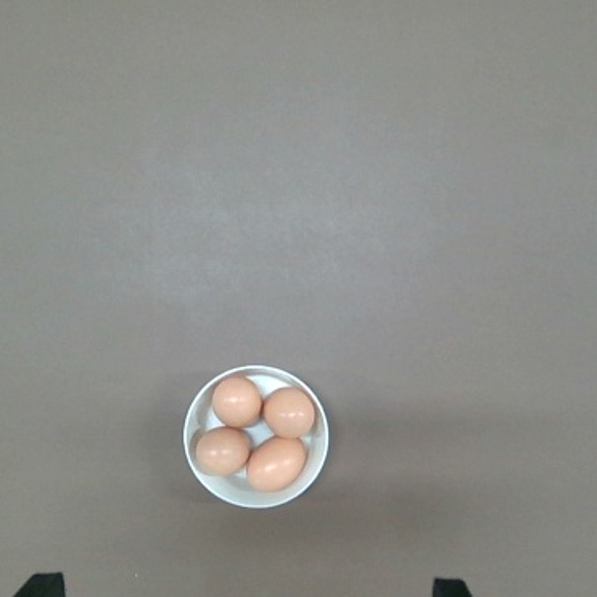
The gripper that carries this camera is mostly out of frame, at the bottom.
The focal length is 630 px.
Is the bowl at <258, 438> less than 20 cm from the gripper's fingertips?
=> no
